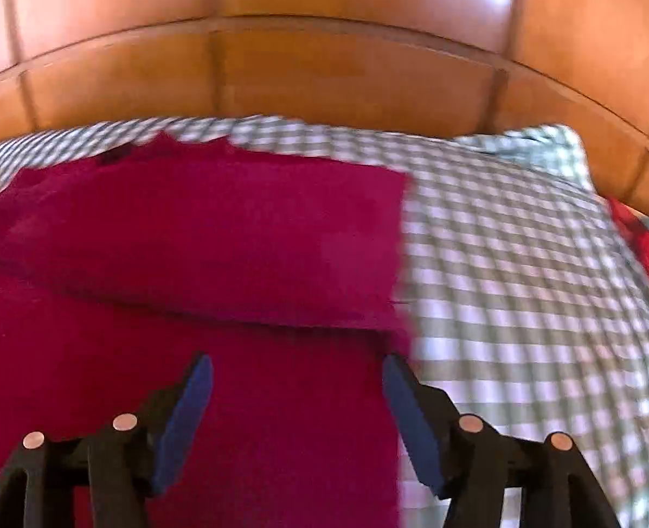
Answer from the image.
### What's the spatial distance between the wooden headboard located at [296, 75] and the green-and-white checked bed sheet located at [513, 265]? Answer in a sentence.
The distance is about 34.6 centimeters.

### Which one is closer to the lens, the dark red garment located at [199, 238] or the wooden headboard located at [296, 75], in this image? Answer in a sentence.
The dark red garment is in front.

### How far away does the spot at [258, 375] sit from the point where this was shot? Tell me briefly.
Maybe 16.7 centimeters.

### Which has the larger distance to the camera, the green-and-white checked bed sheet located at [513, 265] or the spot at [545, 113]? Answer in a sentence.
The spot at [545, 113] is deeper.

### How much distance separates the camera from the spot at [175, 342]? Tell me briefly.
Around 17.1 centimeters.

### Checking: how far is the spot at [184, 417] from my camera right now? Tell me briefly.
Close to 7.9 centimeters.

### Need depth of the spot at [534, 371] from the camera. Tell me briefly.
About 18.8 centimeters.

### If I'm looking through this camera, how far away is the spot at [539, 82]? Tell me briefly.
Somewhere near 37.2 centimeters.

